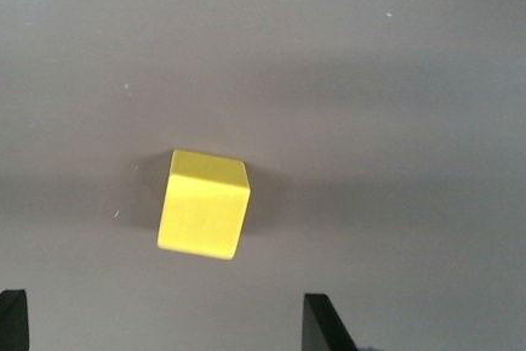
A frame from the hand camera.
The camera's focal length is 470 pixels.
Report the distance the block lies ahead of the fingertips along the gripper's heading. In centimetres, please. 12.1 cm
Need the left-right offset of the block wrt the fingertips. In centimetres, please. 1.4 cm to the right
